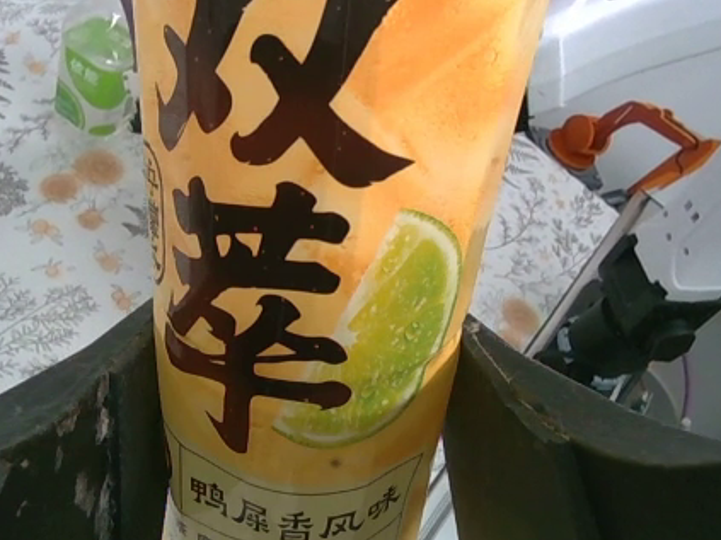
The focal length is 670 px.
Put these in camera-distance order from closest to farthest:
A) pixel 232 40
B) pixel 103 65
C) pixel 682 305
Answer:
pixel 232 40 < pixel 103 65 < pixel 682 305

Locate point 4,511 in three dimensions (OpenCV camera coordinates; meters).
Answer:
(-0.035, 0.024, 0.064)

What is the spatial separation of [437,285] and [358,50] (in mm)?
35

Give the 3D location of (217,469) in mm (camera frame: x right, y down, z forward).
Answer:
(-23, 32, 108)

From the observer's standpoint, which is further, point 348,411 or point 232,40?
point 348,411

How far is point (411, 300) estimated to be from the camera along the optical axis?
9.3 cm

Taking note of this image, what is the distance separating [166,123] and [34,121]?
54.2cm

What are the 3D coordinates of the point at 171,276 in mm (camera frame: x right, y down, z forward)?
(-28, 1, 96)

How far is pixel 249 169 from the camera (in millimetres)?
82

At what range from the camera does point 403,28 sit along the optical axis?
0.237 feet

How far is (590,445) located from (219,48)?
0.196 feet

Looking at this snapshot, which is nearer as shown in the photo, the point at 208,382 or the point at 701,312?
the point at 208,382

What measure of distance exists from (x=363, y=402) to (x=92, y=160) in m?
0.518

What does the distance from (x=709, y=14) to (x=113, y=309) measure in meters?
0.411

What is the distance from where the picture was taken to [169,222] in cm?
9.1

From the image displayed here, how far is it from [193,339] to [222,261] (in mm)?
15

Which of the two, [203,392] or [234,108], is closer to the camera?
[234,108]

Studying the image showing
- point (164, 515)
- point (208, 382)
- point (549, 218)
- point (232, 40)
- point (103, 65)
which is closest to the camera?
point (232, 40)

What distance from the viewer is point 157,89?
83mm

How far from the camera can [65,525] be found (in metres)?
0.080

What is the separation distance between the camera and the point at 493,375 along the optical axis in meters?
0.101

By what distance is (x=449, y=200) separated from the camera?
87 mm

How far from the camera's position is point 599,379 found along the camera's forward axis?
624mm
